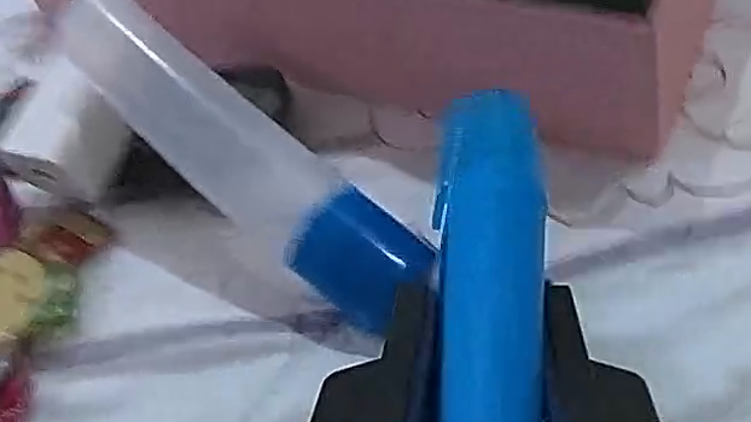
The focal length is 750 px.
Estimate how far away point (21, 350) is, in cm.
17.6
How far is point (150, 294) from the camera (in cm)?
18.5
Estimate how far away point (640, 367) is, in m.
0.148
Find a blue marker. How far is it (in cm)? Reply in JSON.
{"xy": [488, 215], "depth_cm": 10.8}
